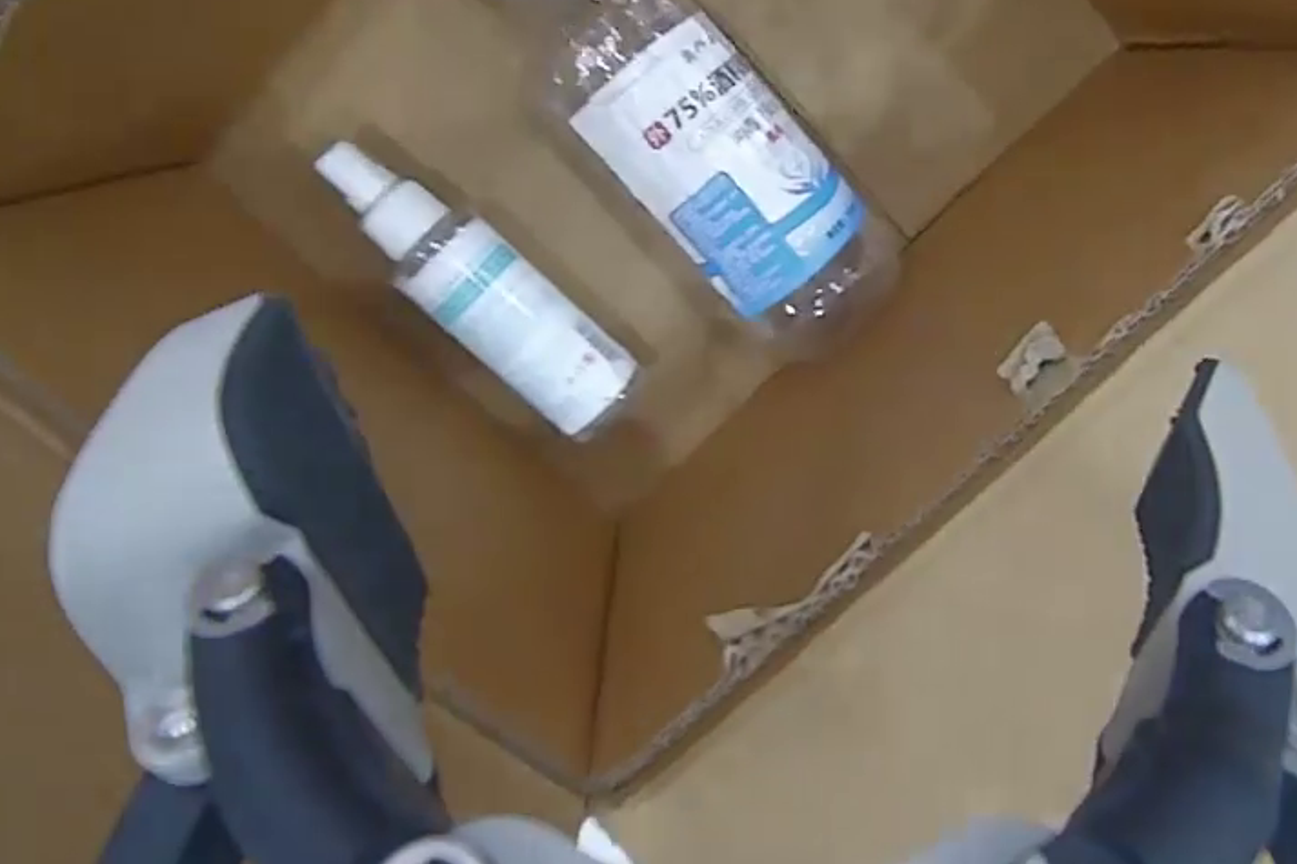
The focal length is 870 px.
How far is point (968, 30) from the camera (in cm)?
33.7
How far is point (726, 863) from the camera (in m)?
0.224
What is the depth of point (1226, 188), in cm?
21.9
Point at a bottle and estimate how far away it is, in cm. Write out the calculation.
Position in the image: (466, 275)
Edges: (326, 151), (618, 412)
Span in the image = √((618 − 326)² + (412 − 151)²) = 392 px
Physical span ≈ 13.9 cm
Distance = focal length × physical span / span in the image = 870 × 13.9 / 392 = 30.8 cm
